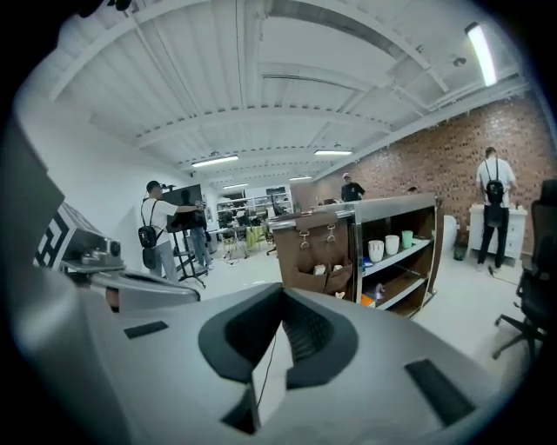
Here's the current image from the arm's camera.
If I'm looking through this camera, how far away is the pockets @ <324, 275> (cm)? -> 40.9
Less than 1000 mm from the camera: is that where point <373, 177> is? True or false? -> false
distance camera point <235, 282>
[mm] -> 2078
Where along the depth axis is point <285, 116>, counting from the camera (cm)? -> 197.9
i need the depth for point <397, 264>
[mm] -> 877
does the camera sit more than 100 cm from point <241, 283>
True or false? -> true
